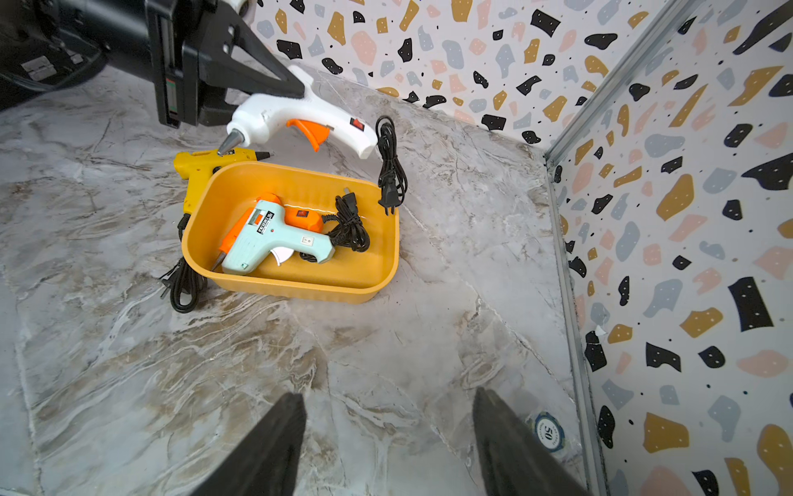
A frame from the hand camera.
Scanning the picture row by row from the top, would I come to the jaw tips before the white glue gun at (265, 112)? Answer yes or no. No.
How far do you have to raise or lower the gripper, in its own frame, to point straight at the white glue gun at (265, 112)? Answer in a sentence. You'd move 78 millimetres up.
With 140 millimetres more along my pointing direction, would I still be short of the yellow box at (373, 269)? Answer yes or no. Yes
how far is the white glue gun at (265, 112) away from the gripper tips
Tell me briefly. About 228 millimetres.
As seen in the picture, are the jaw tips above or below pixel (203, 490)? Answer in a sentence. The jaw tips appear above pixel (203, 490) in the picture.
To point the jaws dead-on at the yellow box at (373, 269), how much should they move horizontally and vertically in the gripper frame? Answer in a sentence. It's 29 millimetres to the left and 120 millimetres down in the gripper's frame.
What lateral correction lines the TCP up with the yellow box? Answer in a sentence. It's 29 millimetres to the left.
